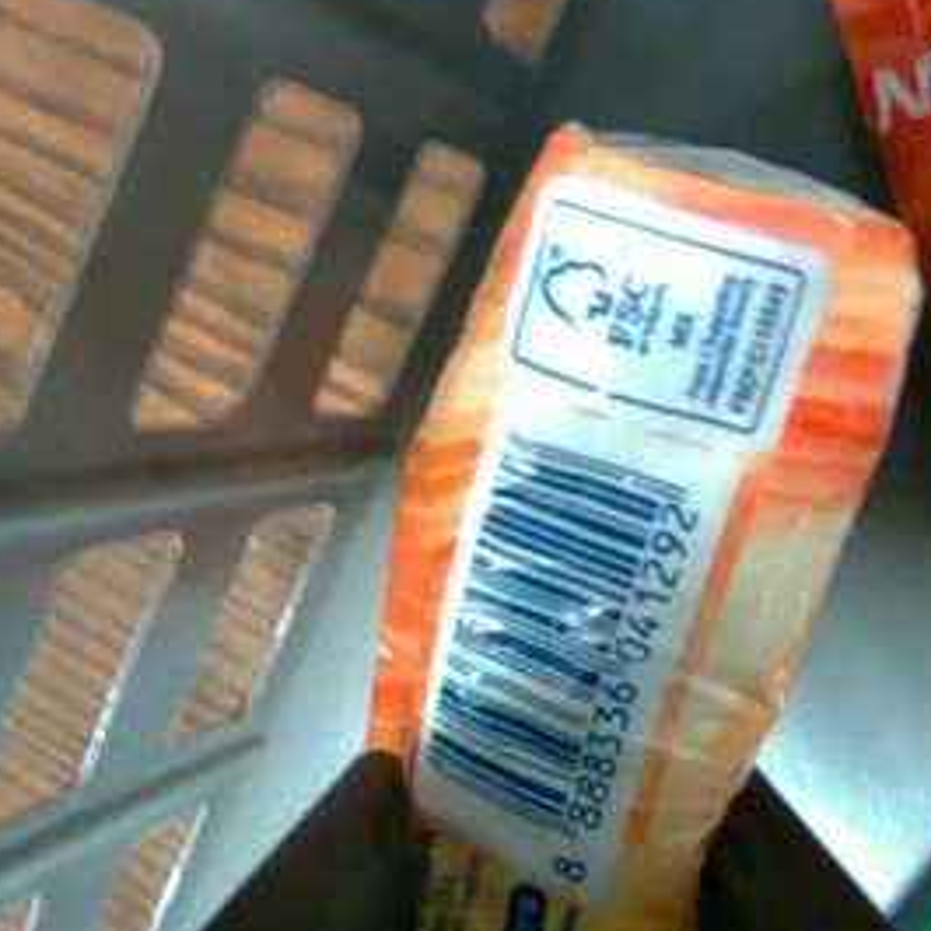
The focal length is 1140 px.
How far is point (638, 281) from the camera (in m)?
0.07
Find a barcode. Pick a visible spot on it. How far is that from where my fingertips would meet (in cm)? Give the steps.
Where the fingertips would meet: at (529, 813), depth ≈ 9.5 cm
Barcode: at (568, 530), depth ≈ 7.6 cm
Ahead = object depth − fingertip depth = 7.6 − 9.5 = -1.9 cm
Right of the fingertips ≈ 0.3 cm
Down from the fingertips ≈ -2.6 cm
Distance = √(ahead² + right² + down²) = √((-1.9)² + 0.3² + (-2.6)²) = 3.2 cm
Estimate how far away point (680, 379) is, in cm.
7.3
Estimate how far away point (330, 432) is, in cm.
10.7
